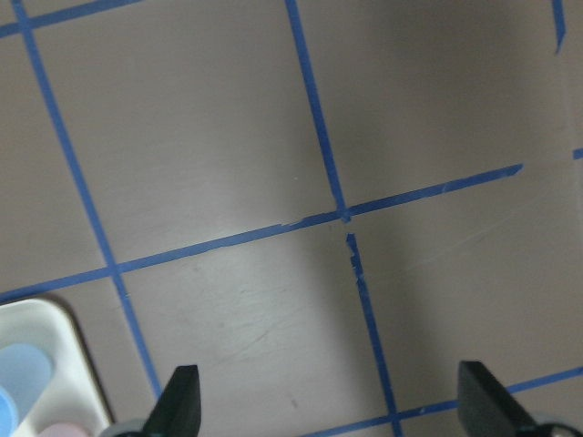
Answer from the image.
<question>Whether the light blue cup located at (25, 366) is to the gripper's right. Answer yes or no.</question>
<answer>No</answer>
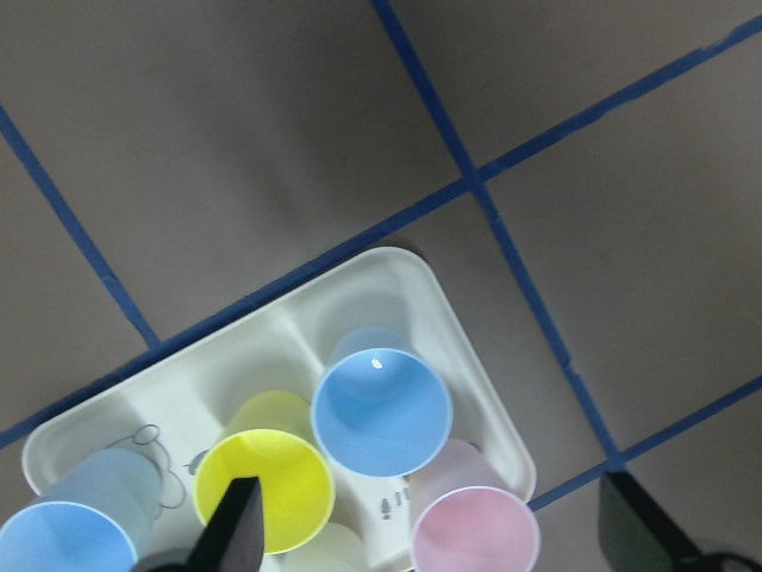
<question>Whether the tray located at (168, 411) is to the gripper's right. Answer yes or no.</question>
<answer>No</answer>
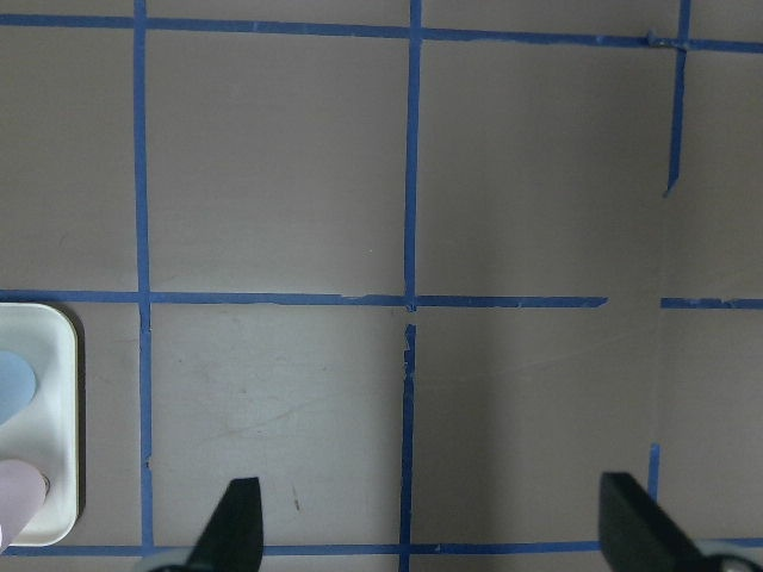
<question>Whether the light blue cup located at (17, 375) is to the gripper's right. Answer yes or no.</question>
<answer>No</answer>
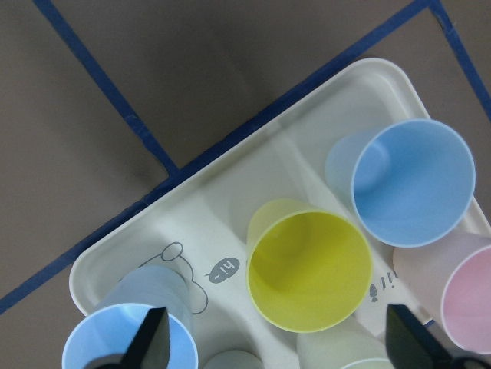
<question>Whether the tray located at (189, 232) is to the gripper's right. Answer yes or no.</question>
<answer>No</answer>
